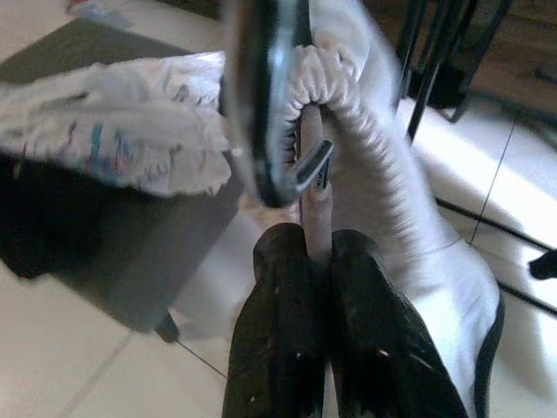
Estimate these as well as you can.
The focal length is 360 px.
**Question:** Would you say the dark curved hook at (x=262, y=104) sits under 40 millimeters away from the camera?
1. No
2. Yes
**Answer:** 1

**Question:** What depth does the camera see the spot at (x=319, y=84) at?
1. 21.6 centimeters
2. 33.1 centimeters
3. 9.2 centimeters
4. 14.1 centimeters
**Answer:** 3

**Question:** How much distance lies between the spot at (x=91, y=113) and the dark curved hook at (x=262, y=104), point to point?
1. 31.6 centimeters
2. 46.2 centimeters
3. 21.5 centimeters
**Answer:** 2

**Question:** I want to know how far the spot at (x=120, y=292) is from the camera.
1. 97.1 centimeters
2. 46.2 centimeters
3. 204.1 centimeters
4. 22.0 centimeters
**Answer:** 2

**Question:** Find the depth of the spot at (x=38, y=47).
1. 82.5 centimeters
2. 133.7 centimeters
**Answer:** 1

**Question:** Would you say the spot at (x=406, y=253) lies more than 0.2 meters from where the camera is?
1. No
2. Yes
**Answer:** 1

